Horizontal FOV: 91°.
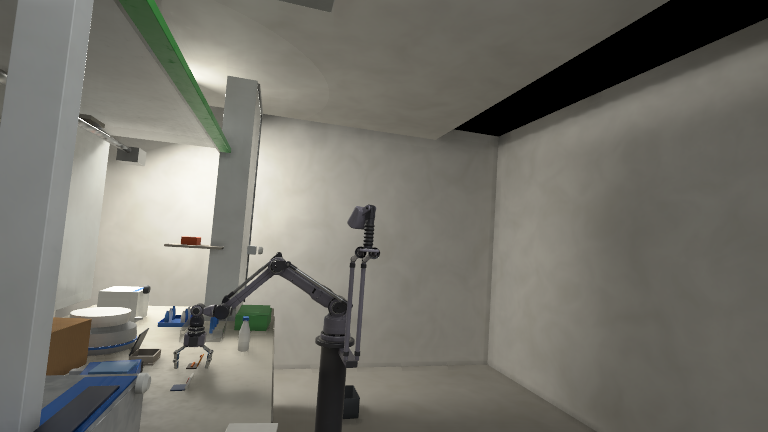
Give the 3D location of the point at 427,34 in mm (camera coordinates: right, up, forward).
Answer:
(247, 1029, 2155)

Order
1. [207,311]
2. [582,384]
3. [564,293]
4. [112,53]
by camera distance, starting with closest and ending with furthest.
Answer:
[112,53], [207,311], [582,384], [564,293]

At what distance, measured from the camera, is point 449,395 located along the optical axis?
341.9 cm

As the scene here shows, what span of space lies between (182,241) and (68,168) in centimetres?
182.2

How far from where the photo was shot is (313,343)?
12.756ft

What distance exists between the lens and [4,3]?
1025mm

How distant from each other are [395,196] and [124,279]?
106.94 inches

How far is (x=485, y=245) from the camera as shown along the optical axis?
448.1cm

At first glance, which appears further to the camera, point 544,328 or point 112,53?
point 544,328

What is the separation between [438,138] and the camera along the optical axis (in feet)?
14.373

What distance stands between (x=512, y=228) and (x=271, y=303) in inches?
104.92

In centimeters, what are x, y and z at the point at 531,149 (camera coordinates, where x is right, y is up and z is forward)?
(154.1, 69.5, 397.0)

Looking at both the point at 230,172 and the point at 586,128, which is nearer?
the point at 230,172

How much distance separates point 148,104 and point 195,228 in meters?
2.076

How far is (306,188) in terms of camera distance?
3.943 metres

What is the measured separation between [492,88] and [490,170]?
6.034 ft

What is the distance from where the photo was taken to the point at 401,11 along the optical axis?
6.424 ft

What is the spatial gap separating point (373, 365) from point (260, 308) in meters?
2.062

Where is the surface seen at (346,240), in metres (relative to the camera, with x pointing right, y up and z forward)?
(-0.398, -0.260, 4.032)

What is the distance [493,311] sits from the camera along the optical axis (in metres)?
4.386

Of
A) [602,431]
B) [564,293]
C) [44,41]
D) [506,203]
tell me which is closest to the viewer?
[44,41]

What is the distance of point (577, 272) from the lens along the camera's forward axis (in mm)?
3228

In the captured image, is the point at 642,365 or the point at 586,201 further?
the point at 586,201
